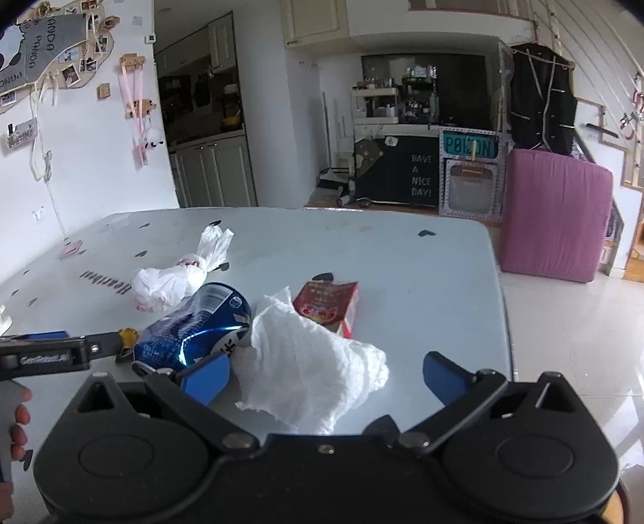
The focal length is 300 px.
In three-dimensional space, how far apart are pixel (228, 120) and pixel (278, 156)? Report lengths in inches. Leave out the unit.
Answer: 23.8
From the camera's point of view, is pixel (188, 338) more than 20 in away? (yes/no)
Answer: No.
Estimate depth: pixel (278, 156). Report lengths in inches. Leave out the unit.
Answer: 83.3
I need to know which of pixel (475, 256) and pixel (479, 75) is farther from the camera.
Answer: pixel (479, 75)
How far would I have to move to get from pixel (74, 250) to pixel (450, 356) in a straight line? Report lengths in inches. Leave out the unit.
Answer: 35.9
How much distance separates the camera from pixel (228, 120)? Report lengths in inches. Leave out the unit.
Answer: 84.9
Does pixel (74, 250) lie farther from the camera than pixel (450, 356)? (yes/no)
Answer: Yes.
